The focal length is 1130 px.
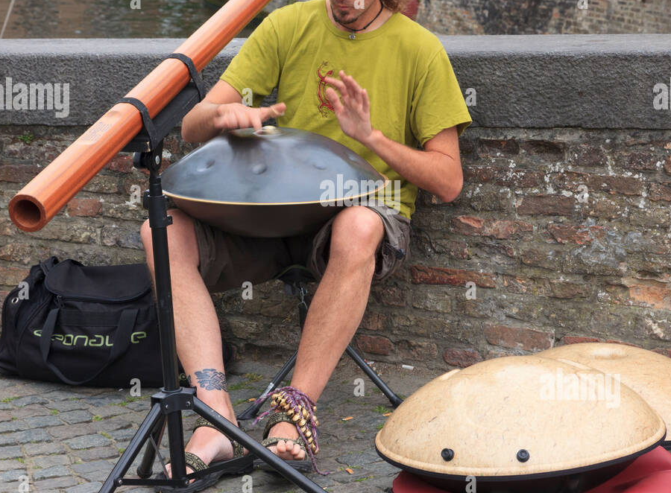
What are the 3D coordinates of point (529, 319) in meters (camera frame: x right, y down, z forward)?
(0.68, 0.26, 3.91)

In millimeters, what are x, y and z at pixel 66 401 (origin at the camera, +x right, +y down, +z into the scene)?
(-893, 514, 3775)

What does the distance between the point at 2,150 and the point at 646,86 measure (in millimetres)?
2338

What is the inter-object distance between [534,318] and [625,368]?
64 centimetres

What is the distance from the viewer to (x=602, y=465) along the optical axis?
265 cm

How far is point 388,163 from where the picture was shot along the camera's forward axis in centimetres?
337

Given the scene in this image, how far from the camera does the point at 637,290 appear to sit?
12.4 ft

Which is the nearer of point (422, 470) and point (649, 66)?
point (422, 470)

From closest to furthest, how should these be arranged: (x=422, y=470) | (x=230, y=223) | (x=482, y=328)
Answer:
1. (x=422, y=470)
2. (x=230, y=223)
3. (x=482, y=328)

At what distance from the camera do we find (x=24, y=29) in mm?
26137

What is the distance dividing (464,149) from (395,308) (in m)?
0.63

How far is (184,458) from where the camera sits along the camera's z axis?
294cm

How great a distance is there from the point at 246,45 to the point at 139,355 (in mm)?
1104

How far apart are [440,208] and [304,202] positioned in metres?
0.92

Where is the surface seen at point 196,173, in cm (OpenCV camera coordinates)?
(-40, -21, 325)

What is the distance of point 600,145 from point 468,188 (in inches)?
18.6

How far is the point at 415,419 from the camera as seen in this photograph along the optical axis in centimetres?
286

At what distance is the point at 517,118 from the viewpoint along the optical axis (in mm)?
3765

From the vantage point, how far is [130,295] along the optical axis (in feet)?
12.8

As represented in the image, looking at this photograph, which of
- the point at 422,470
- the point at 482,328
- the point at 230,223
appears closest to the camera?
the point at 422,470

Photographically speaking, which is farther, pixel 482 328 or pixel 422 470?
pixel 482 328

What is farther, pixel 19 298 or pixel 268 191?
pixel 19 298

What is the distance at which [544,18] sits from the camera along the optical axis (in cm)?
2059
